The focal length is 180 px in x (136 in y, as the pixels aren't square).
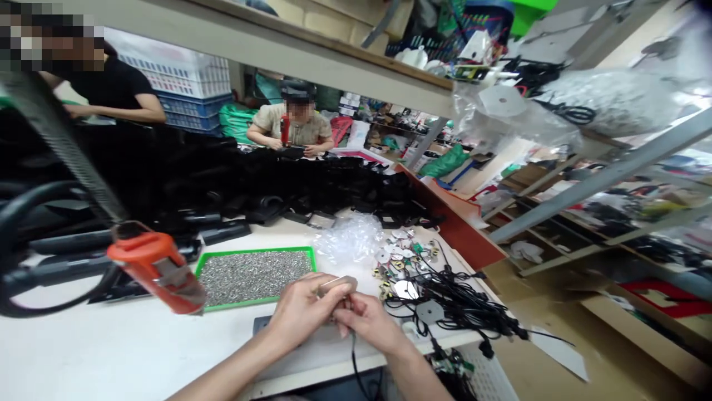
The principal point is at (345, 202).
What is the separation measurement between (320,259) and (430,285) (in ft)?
1.045

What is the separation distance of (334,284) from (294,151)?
3.640ft

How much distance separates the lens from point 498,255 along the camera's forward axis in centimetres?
57.3

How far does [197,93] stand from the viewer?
125.3cm

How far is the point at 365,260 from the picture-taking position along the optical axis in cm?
50.5

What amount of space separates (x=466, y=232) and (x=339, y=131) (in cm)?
351.3

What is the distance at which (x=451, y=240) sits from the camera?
2.353ft

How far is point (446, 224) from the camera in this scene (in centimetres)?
74.2

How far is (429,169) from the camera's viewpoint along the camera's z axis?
3.441 meters

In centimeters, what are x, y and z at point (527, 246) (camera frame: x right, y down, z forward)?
(201.4, 64.6, 195.6)

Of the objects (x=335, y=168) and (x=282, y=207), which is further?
(x=335, y=168)

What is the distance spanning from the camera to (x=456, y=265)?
2.042 feet

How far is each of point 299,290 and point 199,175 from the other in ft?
1.784

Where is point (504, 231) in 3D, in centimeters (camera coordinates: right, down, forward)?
(50.8, 12.2, 56.7)

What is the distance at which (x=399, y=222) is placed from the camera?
0.714m

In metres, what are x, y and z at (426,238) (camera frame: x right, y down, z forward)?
(0.314, 0.183, 0.690)

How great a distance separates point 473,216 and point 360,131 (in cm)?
348.8

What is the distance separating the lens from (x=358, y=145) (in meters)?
3.642

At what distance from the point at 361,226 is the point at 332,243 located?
107 millimetres
